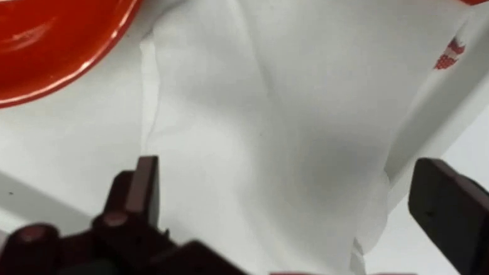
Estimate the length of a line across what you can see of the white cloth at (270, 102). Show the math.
Real span ≈ 13.0 cm
Opposite edges: (142, 52), (388, 149)
Span in pixels = √((388 − 142)² + (149 − 52)²) = 264 px
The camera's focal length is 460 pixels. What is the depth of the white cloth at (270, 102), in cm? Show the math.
Distance = focal length × real span ÷ span in pixels = 460 × 13.0 ÷ 264 = 22.7 cm
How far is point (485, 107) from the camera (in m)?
0.27
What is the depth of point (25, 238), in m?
0.10
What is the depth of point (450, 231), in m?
0.13
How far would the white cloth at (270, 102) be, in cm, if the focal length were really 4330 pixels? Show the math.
Distance = focal length × real span ÷ span in pixels = 4330 × 13.0 ÷ 264 = 213.2 cm
